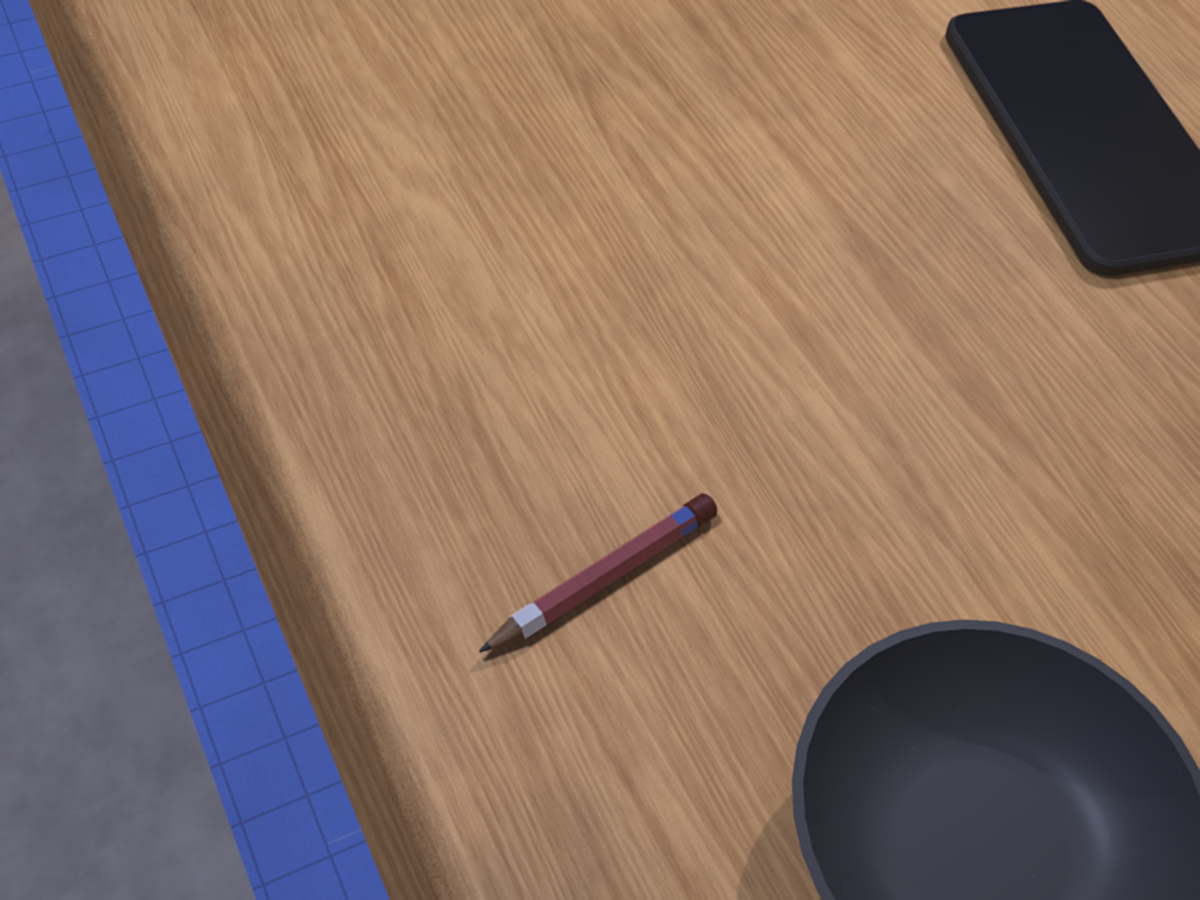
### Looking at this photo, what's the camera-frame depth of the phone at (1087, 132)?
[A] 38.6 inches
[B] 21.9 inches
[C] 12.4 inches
[B]

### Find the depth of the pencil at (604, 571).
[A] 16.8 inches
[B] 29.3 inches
[A]

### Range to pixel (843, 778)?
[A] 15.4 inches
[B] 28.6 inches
[A]

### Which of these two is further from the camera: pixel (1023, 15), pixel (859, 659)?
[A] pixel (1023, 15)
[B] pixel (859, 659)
[A]

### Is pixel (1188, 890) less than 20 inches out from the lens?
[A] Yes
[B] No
[A]

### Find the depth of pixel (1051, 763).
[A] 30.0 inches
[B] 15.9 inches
[B]

